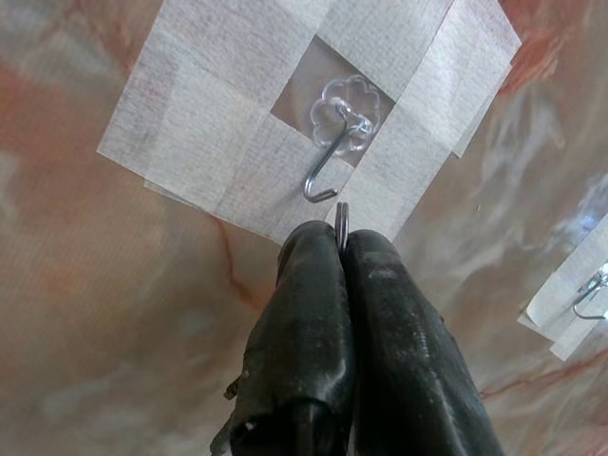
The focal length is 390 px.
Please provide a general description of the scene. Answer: A dark gripper reaches toward a hook mounted on a clear, scalloped backing, which is surrounded by strips of white tape. The surface behind it is glossy and marbled in brown, reddish and grey tones. Part of a second hook, also set against white tape, is visible at the right edge.
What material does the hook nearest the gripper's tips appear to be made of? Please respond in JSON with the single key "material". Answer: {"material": "metal"}
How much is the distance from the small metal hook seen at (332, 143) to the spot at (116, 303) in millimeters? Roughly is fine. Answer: 76 millimeters
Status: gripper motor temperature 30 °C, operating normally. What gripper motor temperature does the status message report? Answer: 30 °C
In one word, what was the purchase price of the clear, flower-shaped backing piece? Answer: Unknown
